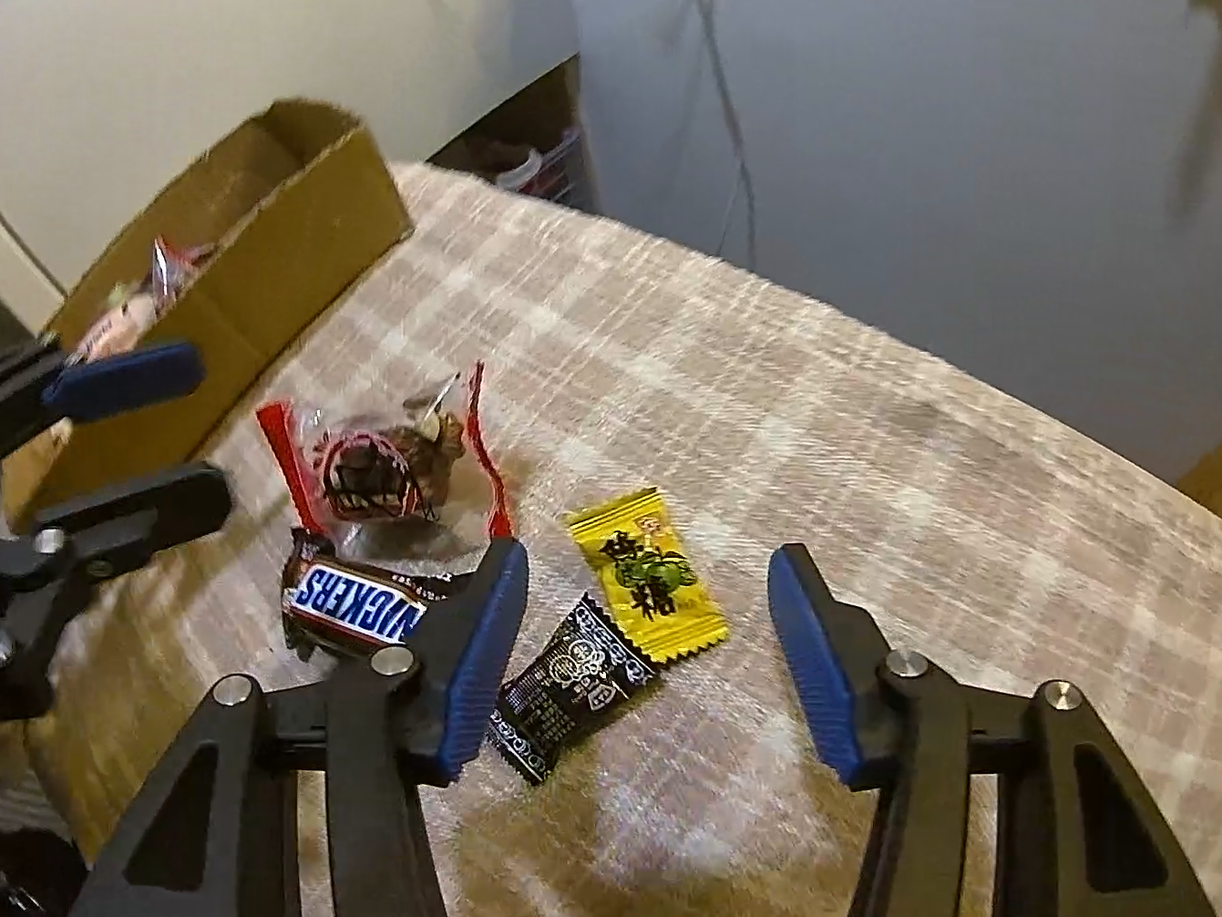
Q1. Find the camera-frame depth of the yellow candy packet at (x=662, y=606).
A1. 5.6 inches

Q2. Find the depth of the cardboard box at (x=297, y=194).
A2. 7.3 inches

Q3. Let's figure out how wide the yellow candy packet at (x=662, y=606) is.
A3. 0.9 inches

